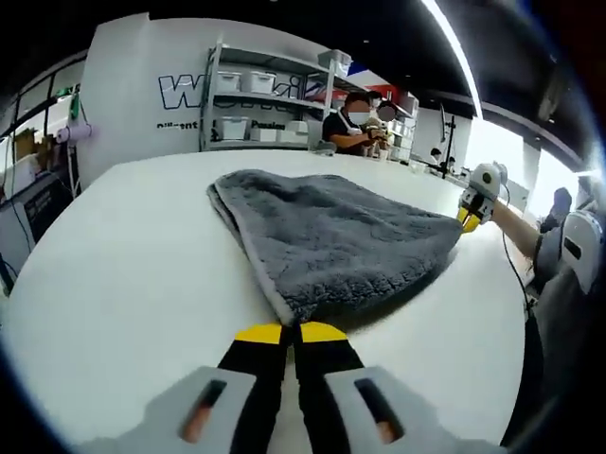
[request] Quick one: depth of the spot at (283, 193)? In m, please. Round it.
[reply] 0.31 meters
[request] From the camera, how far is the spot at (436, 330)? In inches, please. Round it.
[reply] 5 inches
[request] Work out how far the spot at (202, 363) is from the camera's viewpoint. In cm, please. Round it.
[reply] 10 centimeters
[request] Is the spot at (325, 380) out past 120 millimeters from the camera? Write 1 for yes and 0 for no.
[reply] 0
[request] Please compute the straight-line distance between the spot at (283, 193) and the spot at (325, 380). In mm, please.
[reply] 283 millimeters
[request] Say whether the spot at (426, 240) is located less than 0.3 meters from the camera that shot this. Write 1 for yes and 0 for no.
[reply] 1
